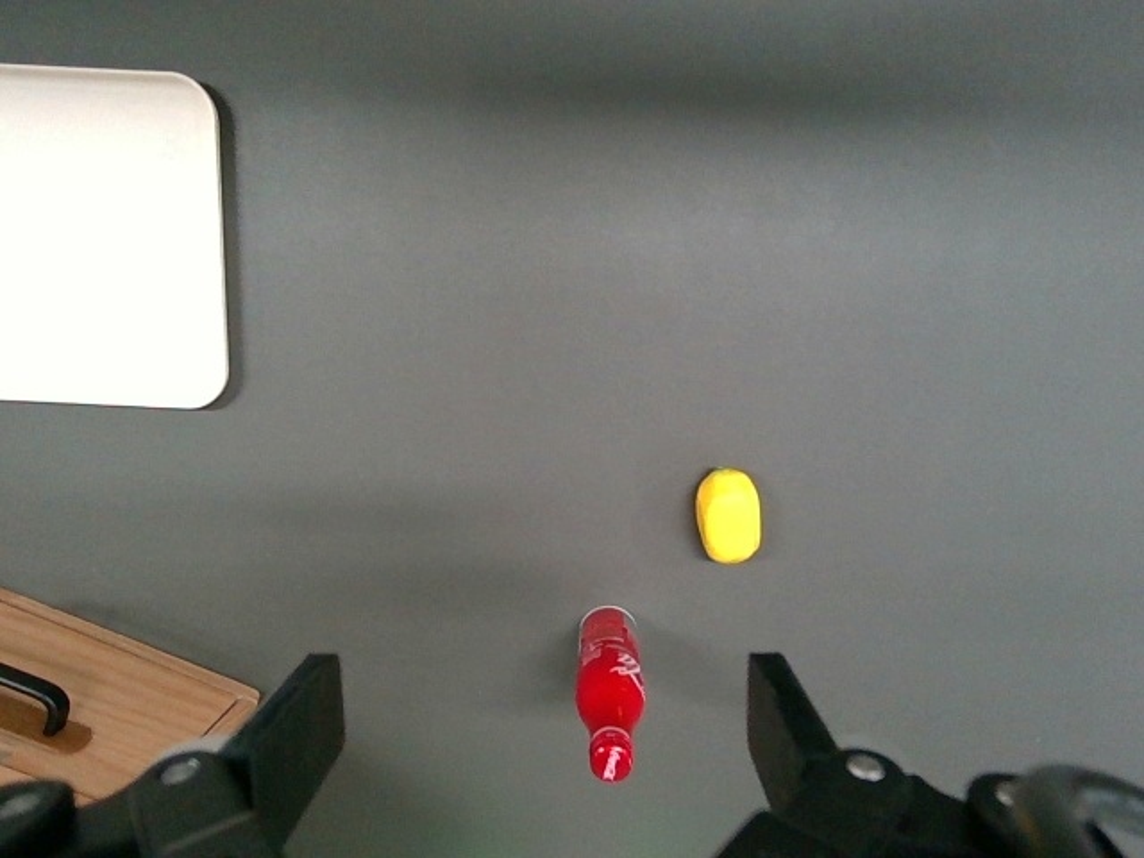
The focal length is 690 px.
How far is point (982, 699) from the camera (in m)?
0.630
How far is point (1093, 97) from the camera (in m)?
0.541
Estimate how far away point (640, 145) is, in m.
0.549
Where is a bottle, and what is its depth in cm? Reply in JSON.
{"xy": [610, 680], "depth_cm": 50.0}
